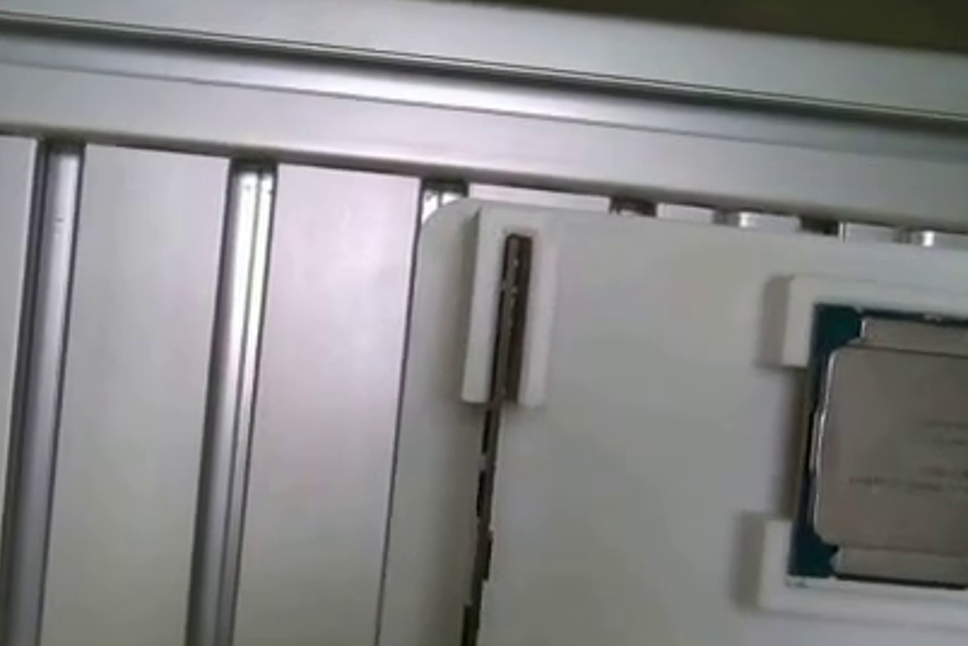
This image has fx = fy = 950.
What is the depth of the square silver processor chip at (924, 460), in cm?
18.2
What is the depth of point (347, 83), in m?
0.198
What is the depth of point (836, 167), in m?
0.198
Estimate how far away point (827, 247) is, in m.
0.191
